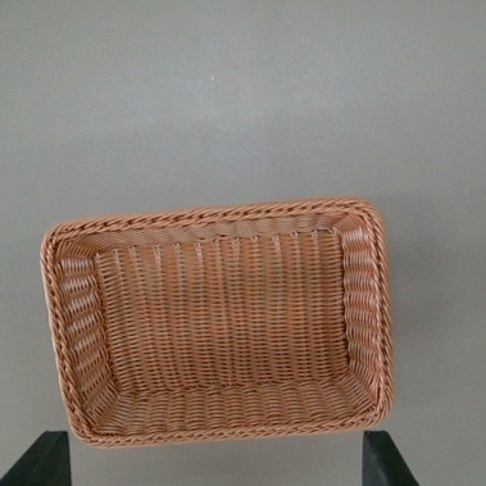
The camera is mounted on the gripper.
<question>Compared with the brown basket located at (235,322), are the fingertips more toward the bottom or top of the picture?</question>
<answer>bottom</answer>
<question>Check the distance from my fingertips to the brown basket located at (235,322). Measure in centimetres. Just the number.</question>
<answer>40.0</answer>
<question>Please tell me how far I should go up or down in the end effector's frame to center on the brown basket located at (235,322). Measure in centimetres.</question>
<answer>down 5.0</answer>
